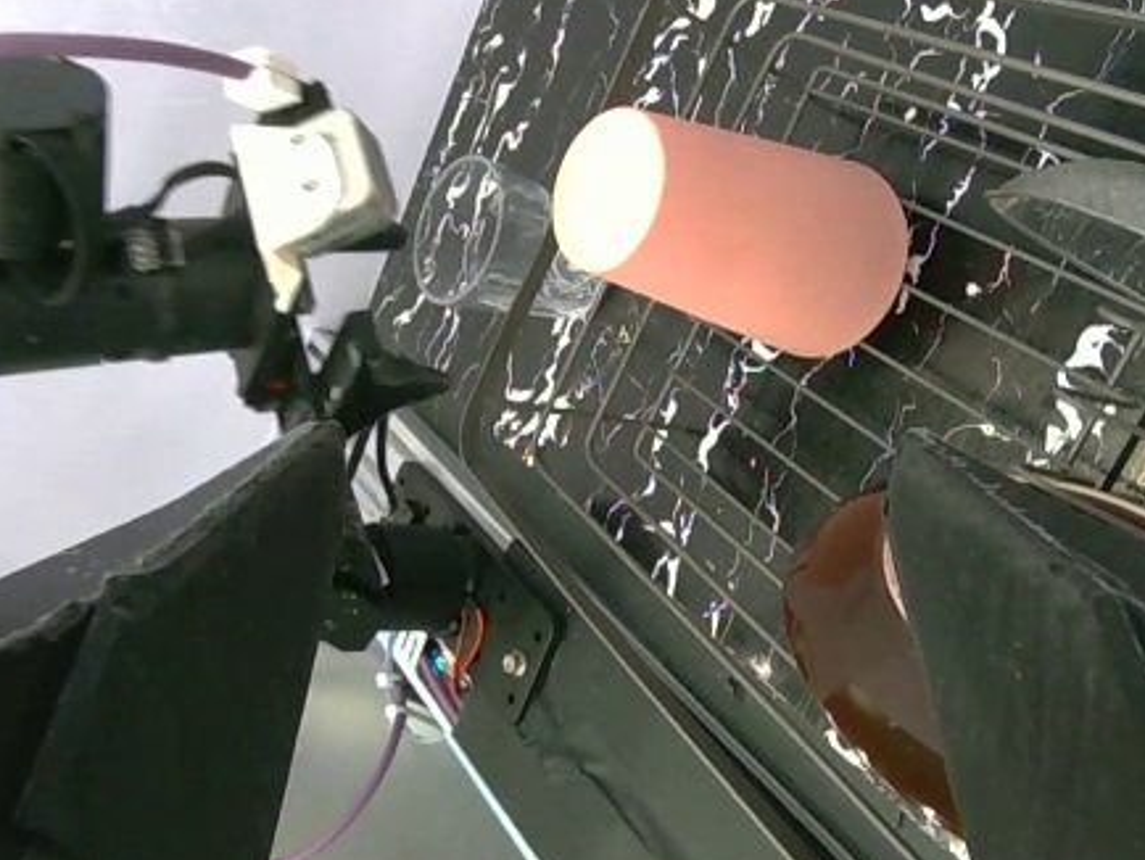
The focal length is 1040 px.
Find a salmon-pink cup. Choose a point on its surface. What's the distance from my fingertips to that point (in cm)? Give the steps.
Where the fingertips would meet: pixel (604, 449), depth ≈ 14.9 cm
Salmon-pink cup: pixel (769, 238), depth ≈ 37.7 cm
Ahead = object depth − fingertip depth = 37.7 − 14.9 = 22.8 cm
Right of the fingertips ≈ 5.7 cm
Down from the fingertips ≈ -4.7 cm
Total distance = √(ahead² + right² + down²) = √(22.8² + 5.7² + (-4.7)²) = 24.0 cm
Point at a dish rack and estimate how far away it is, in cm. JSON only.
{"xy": [674, 455], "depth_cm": 53.1}
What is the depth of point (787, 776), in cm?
44.4
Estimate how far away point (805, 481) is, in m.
0.47
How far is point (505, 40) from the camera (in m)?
0.73
